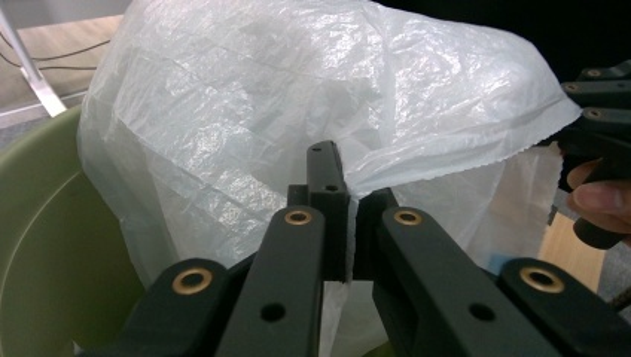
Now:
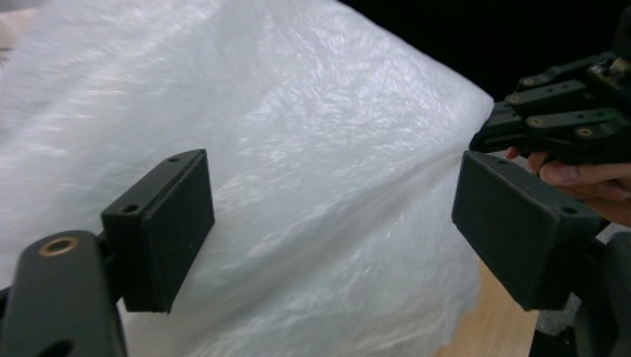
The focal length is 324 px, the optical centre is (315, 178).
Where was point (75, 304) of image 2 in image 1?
on the gripper
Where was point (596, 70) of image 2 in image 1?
out of view
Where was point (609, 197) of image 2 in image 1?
out of view
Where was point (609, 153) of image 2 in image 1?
out of view
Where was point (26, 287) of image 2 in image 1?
on the gripper
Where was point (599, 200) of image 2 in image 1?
out of view
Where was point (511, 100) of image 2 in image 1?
moved
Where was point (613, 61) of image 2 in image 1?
out of view
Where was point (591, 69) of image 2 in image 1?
out of view
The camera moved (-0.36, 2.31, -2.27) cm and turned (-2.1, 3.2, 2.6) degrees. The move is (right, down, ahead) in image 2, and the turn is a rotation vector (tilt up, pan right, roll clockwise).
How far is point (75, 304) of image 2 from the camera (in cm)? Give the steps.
Match in image 1: it moves with the camera, so can't triangulate
Depth by eye ≈ 5.3 cm
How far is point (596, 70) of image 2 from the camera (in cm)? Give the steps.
Match in image 1: out of view, so can't triangulate
Depth by eye ≈ 18.7 cm
